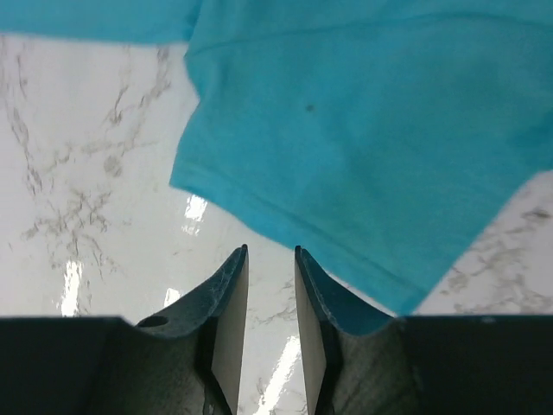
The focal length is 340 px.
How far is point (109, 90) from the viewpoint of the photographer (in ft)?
0.643

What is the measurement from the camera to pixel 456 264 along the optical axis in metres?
0.194

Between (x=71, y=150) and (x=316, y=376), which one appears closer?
(x=316, y=376)

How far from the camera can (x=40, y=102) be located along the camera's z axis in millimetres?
205

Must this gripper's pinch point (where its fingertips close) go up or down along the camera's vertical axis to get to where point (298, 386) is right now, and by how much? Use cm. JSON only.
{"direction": "down", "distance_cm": 10.7}

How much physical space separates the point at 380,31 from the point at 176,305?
0.152m

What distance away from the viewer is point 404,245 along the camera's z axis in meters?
0.194

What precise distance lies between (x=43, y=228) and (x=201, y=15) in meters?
0.180

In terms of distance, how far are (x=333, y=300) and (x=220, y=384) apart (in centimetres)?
3.4

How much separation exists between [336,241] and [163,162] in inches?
4.49

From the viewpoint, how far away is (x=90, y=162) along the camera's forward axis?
0.213 metres

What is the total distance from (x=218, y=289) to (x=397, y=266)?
13.5 centimetres

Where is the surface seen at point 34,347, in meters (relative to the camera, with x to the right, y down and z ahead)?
(-0.023, 0.013, 0.032)

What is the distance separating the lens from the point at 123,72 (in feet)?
0.628

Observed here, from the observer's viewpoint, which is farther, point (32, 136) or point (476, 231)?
point (32, 136)

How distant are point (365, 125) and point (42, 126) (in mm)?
196

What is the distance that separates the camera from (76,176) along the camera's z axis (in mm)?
217

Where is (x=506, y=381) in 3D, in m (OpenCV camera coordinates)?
(0.021, 0.016, 0.030)

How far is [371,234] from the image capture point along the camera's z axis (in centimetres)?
19.5

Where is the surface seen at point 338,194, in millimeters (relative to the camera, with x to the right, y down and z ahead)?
(36, -8, 191)

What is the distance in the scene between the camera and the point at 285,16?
16.8 centimetres

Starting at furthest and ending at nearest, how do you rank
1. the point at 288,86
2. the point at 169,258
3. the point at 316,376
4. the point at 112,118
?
the point at 169,258
the point at 112,118
the point at 288,86
the point at 316,376

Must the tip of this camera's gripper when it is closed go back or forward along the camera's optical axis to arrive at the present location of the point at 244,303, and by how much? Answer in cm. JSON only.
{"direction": "back", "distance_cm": 2.4}

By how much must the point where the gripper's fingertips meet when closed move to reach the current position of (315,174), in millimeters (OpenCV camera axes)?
(25, -40, 41)

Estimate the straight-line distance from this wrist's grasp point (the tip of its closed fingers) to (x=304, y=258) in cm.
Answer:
2.5

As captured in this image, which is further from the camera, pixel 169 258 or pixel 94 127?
pixel 169 258

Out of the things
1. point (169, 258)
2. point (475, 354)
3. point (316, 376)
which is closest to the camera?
point (475, 354)
